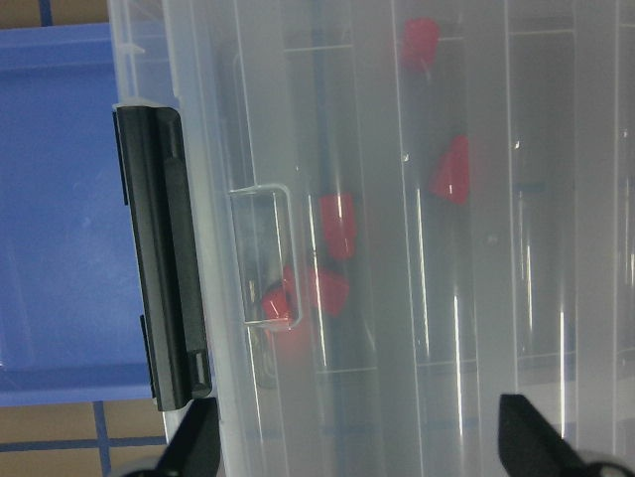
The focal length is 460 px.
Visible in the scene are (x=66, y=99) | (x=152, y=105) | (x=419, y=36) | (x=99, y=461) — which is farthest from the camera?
(x=99, y=461)

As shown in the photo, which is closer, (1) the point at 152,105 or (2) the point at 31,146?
(1) the point at 152,105

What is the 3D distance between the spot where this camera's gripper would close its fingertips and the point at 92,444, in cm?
41.2

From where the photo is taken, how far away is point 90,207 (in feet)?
1.388

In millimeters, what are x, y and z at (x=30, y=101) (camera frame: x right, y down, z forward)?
(-258, -123, 408)

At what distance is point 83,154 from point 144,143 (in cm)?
20.7

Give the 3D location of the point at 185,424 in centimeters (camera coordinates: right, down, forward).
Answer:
(-3.7, 5.1, 12.7)

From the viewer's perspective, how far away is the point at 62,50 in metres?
0.388

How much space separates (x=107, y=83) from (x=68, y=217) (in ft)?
0.413

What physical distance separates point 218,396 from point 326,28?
0.310 m

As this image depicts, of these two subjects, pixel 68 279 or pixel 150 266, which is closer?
pixel 150 266

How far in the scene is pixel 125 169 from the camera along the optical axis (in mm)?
250

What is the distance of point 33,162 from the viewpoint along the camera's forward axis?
0.416 metres

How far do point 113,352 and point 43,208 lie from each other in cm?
15.0

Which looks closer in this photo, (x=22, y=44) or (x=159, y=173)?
(x=159, y=173)

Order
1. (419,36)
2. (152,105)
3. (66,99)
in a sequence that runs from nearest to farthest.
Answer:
1. (152,105)
2. (419,36)
3. (66,99)

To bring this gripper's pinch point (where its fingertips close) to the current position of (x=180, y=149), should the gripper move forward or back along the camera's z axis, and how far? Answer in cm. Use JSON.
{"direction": "forward", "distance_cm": 9.8}

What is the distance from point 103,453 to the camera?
1.515ft

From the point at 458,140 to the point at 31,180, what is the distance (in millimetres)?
390

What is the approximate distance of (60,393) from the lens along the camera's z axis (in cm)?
42.8

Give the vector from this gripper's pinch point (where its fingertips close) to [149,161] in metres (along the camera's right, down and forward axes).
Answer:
(-0.105, -0.100, 0.090)

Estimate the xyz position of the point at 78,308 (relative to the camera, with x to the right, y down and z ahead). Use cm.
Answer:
(-22.9, 6.5, 43.7)

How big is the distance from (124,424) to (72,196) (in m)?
0.229

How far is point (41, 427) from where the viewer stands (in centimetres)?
45.7

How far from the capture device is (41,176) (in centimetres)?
41.8

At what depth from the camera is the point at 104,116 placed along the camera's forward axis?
41.1 cm

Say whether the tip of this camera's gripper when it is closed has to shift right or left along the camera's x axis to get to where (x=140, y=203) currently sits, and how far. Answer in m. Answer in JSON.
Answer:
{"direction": "left", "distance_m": 0.111}
